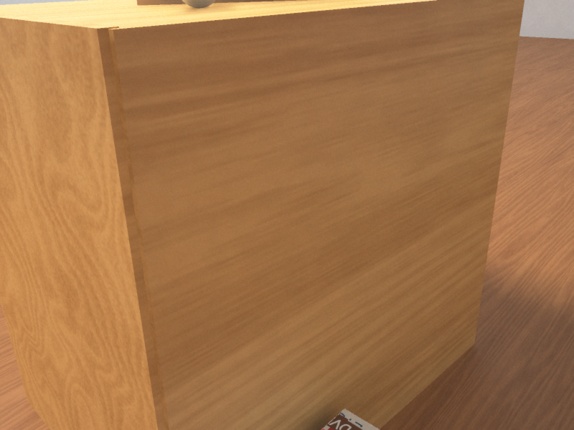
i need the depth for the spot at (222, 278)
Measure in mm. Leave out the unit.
275

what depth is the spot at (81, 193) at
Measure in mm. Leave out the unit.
256

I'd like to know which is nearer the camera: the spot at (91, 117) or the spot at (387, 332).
spot at (91, 117)

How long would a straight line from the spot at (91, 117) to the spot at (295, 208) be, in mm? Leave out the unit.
119

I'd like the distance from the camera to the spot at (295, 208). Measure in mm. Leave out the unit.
299

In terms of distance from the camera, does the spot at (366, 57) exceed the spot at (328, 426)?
No.

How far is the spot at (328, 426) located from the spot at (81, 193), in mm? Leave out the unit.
224

